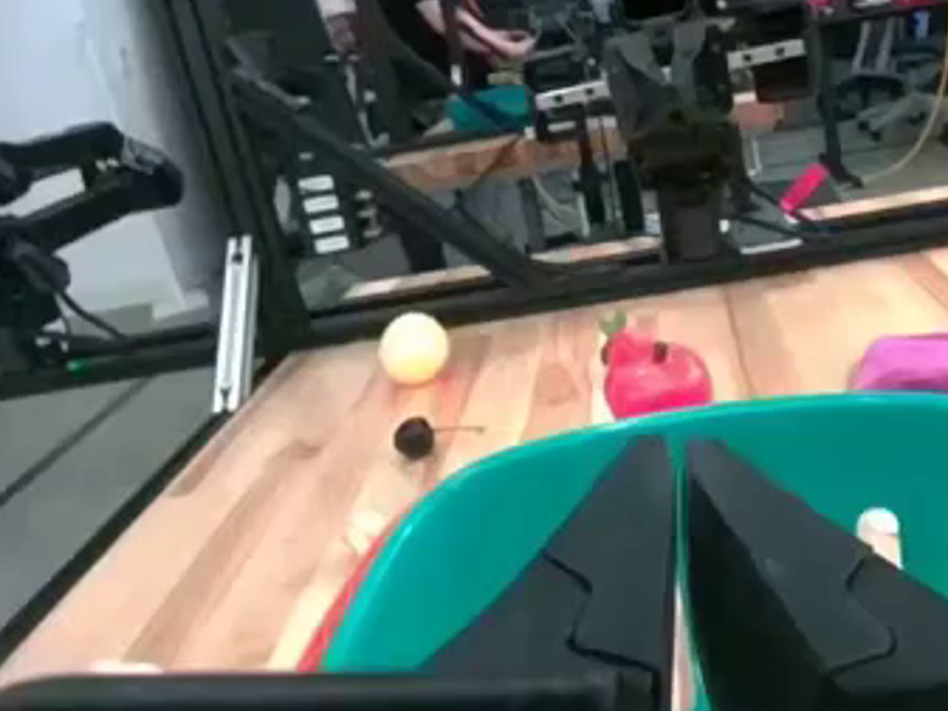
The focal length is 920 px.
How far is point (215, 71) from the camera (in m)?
0.71
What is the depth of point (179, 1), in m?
0.70
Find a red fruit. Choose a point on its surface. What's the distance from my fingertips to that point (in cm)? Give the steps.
Where the fingertips would meet: pixel (698, 478), depth: about 10.9 cm
Red fruit: pixel (655, 382), depth: about 48.5 cm
Forward = object depth - fingertip depth = 48.5 - 10.9 = 37.6 cm
Right of the fingertips: about 1.4 cm
Down from the fingertips: about 1.4 cm
Total distance = sqrt(forward^2 + right^2 + down^2) = sqrt(37.6^2 + 1.4^2 + 1.4^2) = 37.7 cm
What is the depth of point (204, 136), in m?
0.73
